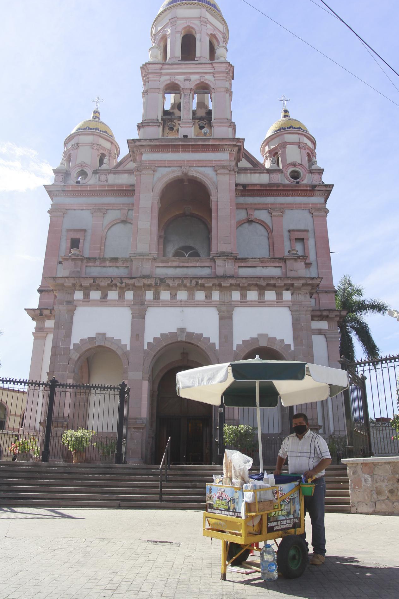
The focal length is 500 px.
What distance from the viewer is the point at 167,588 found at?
201 inches

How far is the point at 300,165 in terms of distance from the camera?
90.5 feet

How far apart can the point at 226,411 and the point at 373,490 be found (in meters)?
7.35

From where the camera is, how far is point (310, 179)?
27.1 m

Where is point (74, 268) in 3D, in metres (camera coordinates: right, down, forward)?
(-5.05, -1.25, 20.03)

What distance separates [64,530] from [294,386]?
452cm

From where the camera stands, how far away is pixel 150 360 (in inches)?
731

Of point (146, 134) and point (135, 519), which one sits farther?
point (146, 134)

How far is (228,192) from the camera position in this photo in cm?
2173

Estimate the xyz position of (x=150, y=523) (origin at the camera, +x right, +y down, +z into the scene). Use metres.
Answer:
(-0.94, 4.25, 9.51)

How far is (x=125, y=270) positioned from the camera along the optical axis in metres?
20.2

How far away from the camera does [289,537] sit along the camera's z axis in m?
5.75

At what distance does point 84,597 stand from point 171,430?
55.4ft

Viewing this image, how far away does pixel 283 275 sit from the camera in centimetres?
1961

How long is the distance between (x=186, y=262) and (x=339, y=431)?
8.72 m

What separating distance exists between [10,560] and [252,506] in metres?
3.00

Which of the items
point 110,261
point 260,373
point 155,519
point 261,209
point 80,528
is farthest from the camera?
point 261,209

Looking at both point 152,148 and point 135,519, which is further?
point 152,148

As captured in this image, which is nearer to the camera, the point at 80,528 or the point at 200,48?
the point at 80,528

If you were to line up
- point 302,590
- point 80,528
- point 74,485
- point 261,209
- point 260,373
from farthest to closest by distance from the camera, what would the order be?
point 261,209 → point 74,485 → point 80,528 → point 260,373 → point 302,590

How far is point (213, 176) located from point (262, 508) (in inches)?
719

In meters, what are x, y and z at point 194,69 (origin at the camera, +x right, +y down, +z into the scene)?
(-0.27, -11.71, 25.22)

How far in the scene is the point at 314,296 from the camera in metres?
24.0
